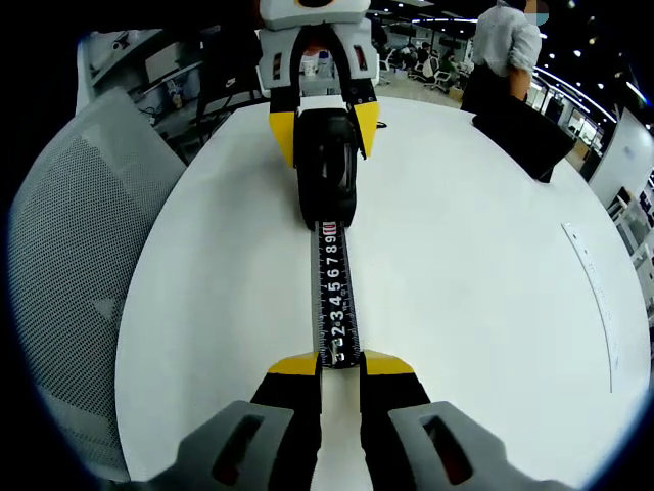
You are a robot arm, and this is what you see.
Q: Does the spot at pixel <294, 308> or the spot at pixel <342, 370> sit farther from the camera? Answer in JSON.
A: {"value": "spot at pixel <294, 308>"}
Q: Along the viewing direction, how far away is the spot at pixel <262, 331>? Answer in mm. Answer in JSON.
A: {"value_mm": 132}
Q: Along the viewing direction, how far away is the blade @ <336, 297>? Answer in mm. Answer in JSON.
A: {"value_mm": 137}
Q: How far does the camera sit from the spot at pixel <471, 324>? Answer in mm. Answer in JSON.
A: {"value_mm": 133}
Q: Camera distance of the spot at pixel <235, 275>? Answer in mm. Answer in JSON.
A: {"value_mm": 156}
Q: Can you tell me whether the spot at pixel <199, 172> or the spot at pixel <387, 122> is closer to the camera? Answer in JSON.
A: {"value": "spot at pixel <199, 172>"}
